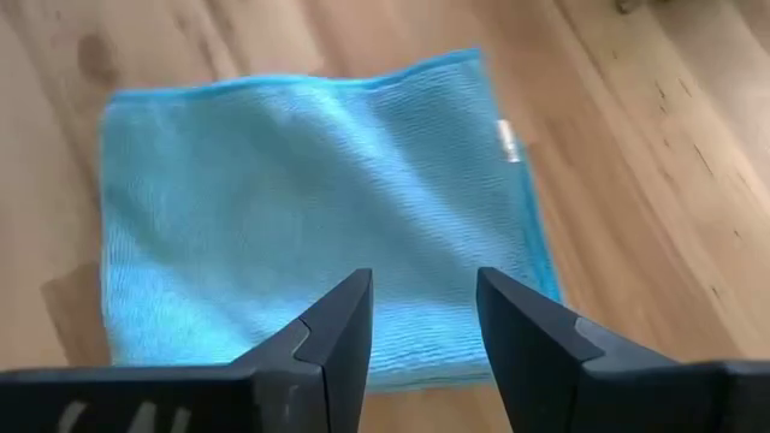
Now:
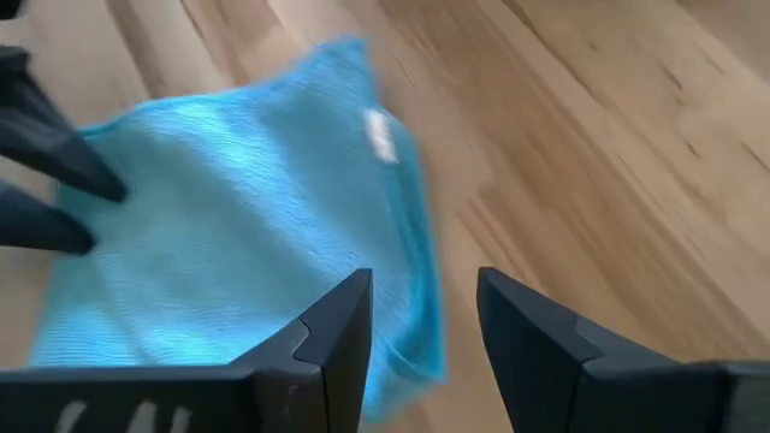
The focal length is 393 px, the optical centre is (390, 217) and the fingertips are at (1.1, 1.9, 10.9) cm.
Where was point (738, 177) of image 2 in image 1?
[690, 168]
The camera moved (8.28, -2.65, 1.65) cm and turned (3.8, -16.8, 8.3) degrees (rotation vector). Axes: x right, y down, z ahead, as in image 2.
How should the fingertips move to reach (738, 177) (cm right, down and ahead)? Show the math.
Same point in image 1: (690, 168)
Lens distortion: small
Corrected for the turn = (690, 168) rotated by (-3.8, 16.8, -8.3) degrees = (914, 115)
Parallax in x = 914 − 738 = 176 px
Pixels from centre = 914 − 390 = 524 px
Depth = (focal length × move right − pixels from centre × move ahead) ÷ parallax = (393 × 8.28 − 524 × 1.65) ÷ 176 = (3254.04 − 864.6) ÷ 176 = 2389.44 ÷ 176 = 13.6 cm
Right of the camera = (x − centre x) × depth ÷ focal length = (738 − 390) × 13.6 ÷ 393 = 12.0 cm
Down from the camera = (y − centre y) × depth ÷ focal length = (177 − 217) × 13.6 ÷ 393 = -1.4 cm
From the fingertips = (right, down, depth) − fingertips = (12.0, -1.4, 13.6) − (1.1, 1.9, 10.9) = (10.9, -3.3, 2.7) cm
Would the fingertips close on that exact spot? no
